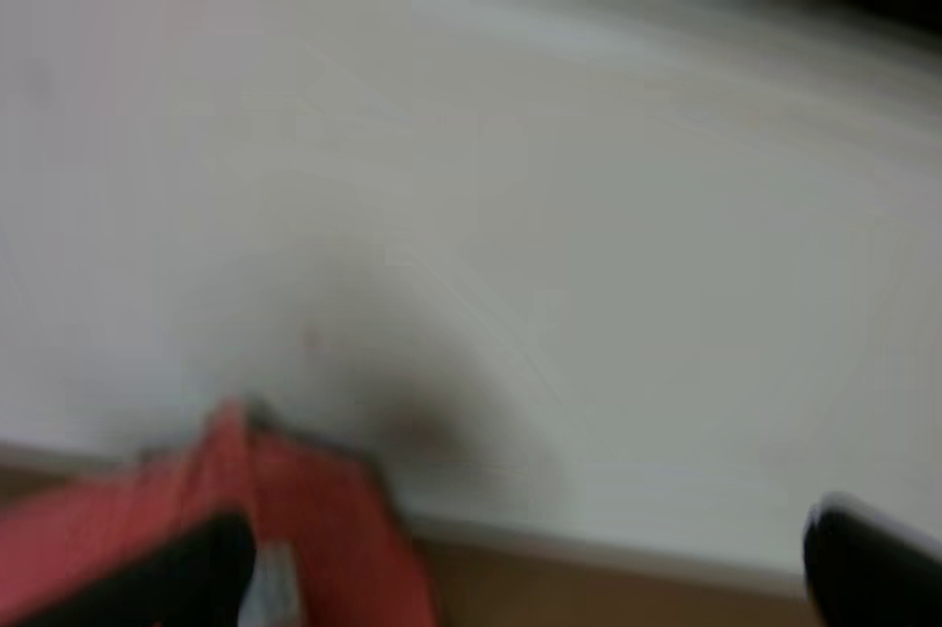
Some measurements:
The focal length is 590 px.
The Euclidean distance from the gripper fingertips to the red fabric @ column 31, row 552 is 22 cm.
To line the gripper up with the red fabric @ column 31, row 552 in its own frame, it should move 18 cm left and 9 cm down.
